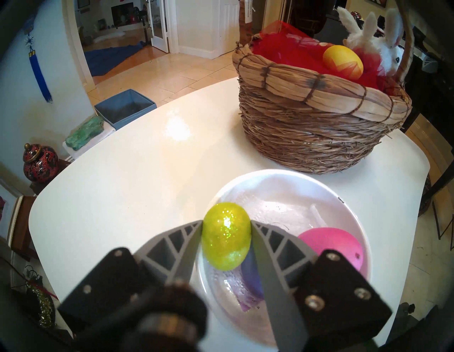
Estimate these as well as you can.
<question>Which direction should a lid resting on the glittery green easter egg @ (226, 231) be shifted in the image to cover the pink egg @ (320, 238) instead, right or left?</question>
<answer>Right.</answer>
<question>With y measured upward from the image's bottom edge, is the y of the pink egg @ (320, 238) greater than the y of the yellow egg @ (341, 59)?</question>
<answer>No.</answer>
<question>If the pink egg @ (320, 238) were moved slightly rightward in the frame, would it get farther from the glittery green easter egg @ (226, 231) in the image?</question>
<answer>Yes.</answer>
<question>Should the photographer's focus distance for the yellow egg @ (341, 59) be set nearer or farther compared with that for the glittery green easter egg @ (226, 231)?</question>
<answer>Farther.</answer>
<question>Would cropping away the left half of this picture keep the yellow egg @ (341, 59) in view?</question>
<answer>Yes.</answer>
